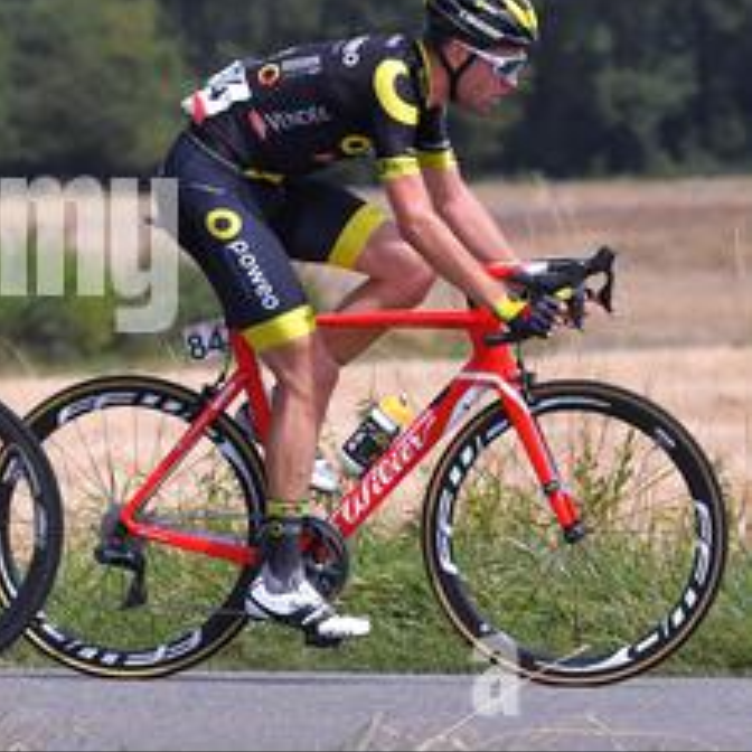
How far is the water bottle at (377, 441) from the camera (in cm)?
1789.1
